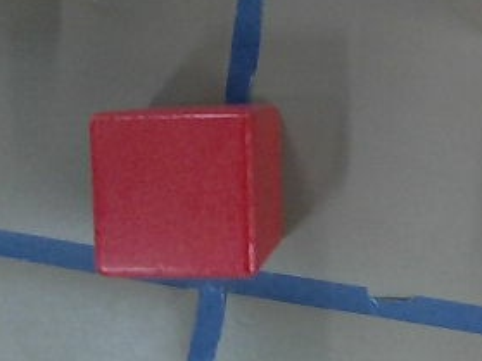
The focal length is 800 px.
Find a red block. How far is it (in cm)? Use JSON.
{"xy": [187, 177], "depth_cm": 23.4}
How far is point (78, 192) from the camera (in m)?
0.289
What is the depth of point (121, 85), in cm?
28.4
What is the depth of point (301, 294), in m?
0.285
